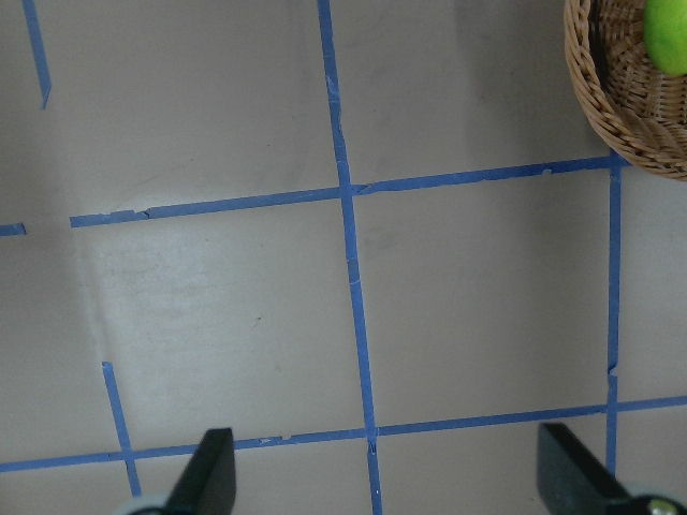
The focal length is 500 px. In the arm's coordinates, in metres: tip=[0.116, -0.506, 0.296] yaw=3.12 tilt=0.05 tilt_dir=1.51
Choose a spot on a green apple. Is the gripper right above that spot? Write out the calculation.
Green apple: pixel (659, 27)
Going straight down, the gripper lands at: (361, 272)
Error right in the picture ≈ 0.213 m
Error up in the picture ≈ 0.184 m
Picture right, in the arm's axes = (cos(yaw), sin(yaw)) = (cos(3.12), sin(3.12)) = (-1.000, 0.022)
Picture up, in the arm's axes = (-sin(yaw), cos(yaw)) = (-0.022, -1.000)
Move = error right × picture right + error up × picture up = 0.213 × (-1.000, 0.022) + 0.184 × (-0.022, -1.000) = (-0.217, -0.179) m
New position = tip + move = (0.116, -0.506) + (-0.217, -0.179) = (-0.101, -0.685) m
Length of the move = √((-0.217)² + (-0.179)²) = 0.281 m
Lined up (within 0.02 m)? 0.281 ≥ 0.02, so no
